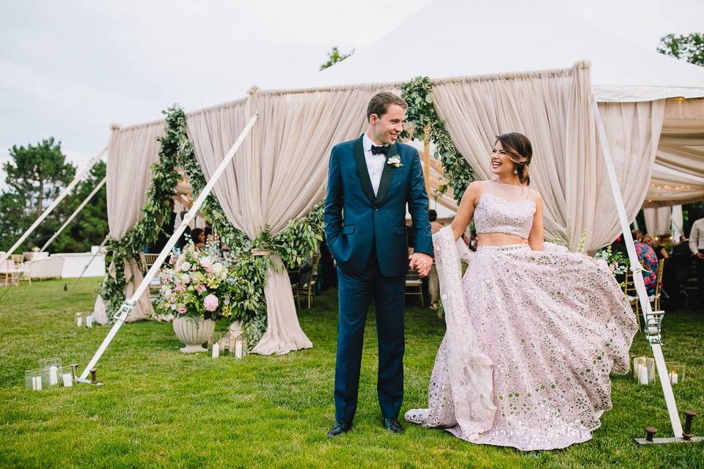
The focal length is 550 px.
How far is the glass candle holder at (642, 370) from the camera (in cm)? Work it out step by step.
Endpoints: (644, 356), (644, 385)
True span ≈ 23.9 cm
Apparent span = 385 - 356 = 29 px
Distance from the camera = focal length × true span / apparent span = 550 × 23.9 / 29 = 453.3 cm
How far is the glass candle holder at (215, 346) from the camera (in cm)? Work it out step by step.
Endpoints: (216, 331), (213, 358)
True span ≈ 28.1 cm
Apparent span = √((216 - 213)² + (358 - 331)²) = 27 px
Distance from the camera = focal length × true span / apparent span = 550 × 28.1 / 27 = 572.4 cm
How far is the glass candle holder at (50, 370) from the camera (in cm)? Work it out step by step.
Endpoints: (50, 357), (50, 386)
True span ≈ 23.7 cm
Apparent span = 386 - 357 = 29 px
Distance from the camera = focal length × true span / apparent span = 550 × 23.7 / 29 = 449.5 cm
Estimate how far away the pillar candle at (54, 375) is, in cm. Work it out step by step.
Endpoints: (53, 365), (54, 385)
True span ≈ 17.0 cm
Apparent span = √((54 - 53)² + (385 - 365)²) = 20 px
Distance from the camera = focal length × true span / apparent span = 550 × 17.0 / 20 = 467.5 cm
